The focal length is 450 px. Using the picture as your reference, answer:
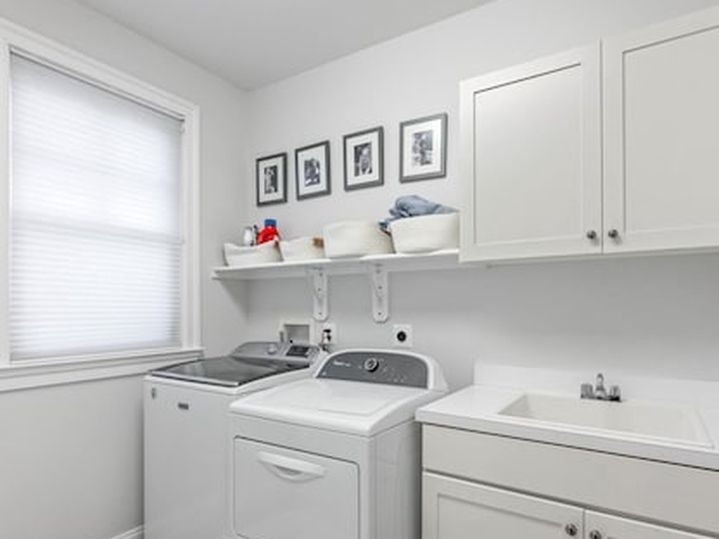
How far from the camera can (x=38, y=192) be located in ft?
6.52

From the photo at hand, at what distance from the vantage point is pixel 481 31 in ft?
6.97

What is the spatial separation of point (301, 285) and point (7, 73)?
1.55m

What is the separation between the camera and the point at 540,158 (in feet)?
5.21

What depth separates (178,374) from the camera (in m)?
2.02

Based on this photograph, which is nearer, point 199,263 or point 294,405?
point 294,405

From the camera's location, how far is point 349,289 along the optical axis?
95.5 inches

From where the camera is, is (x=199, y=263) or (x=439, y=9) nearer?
(x=439, y=9)

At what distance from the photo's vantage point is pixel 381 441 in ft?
4.60

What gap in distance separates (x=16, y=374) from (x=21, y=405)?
0.14 m

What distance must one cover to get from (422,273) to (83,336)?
5.26 feet

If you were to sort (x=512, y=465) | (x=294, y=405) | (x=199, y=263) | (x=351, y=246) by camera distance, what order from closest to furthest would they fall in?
(x=512, y=465) < (x=294, y=405) < (x=351, y=246) < (x=199, y=263)

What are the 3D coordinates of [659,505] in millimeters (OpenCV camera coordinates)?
(790, 622, 1102)

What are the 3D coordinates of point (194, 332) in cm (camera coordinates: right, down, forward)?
(-92, 36, 252)

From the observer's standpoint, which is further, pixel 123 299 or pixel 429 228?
pixel 123 299

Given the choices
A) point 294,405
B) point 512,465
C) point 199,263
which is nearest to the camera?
point 512,465

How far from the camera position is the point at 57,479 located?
6.30 ft

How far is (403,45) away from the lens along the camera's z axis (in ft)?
7.72

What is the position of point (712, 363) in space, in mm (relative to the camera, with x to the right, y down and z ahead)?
(1256, 337, 1525)

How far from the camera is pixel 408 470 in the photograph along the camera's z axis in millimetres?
1530

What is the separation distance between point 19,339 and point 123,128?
3.62ft

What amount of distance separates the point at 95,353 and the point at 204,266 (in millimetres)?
736

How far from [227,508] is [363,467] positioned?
0.73 metres
